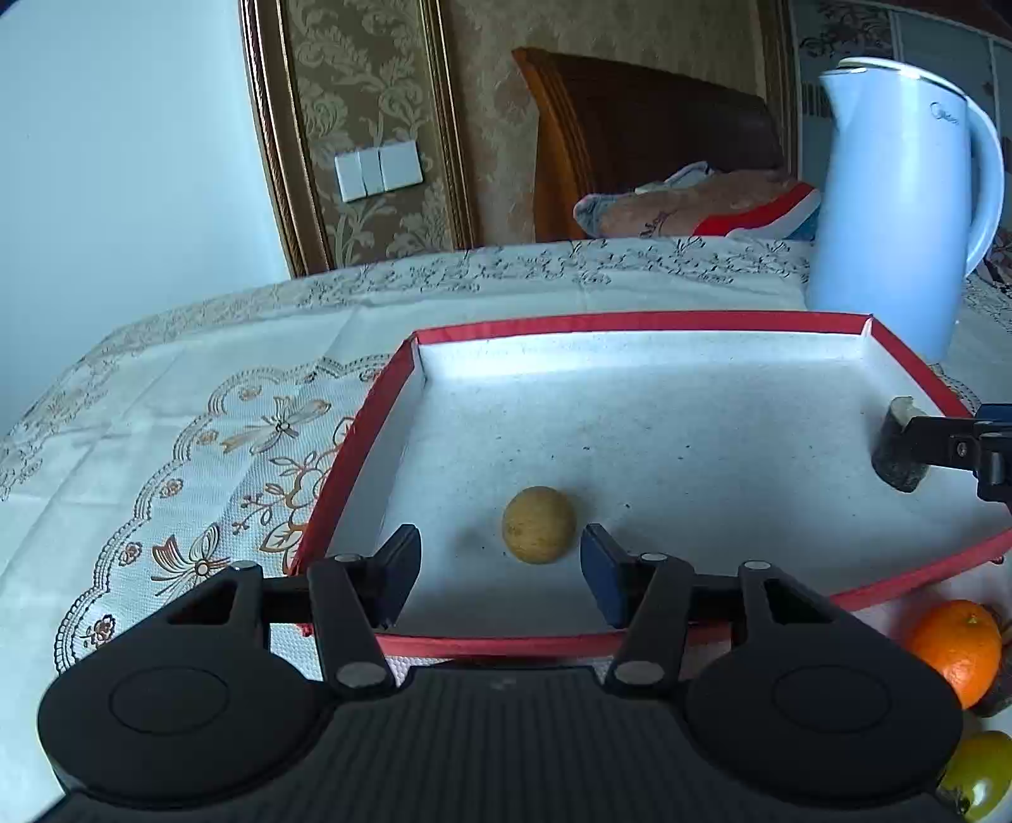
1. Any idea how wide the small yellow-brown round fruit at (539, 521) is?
Best guess: 2.7 cm.
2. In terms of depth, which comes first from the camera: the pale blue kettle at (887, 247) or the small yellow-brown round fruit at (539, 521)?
The small yellow-brown round fruit is closest.
